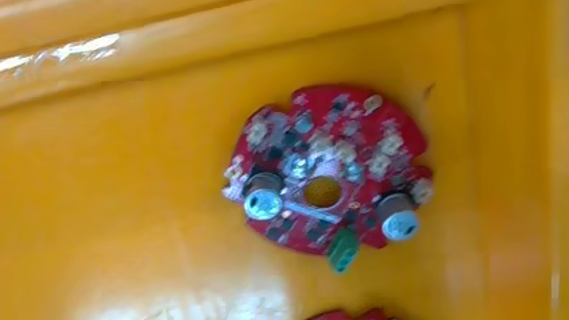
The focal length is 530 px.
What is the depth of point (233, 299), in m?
0.28
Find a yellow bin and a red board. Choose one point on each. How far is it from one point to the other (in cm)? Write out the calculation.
Yellow bin: at (132, 57), depth ≈ 16.1 cm
Red board: at (370, 147), depth ≈ 23.2 cm
Difference in the image plane ≈ 8.8 cm
Depth difference = 23.2 - 16.1 = 7.1 cm
Total distance = sqrt(difference in the image plane^2 + depth difference^2) = sqrt(8.8^2 + 7.1^2) = 11.3 cm
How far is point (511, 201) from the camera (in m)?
0.22
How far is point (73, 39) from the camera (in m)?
0.16
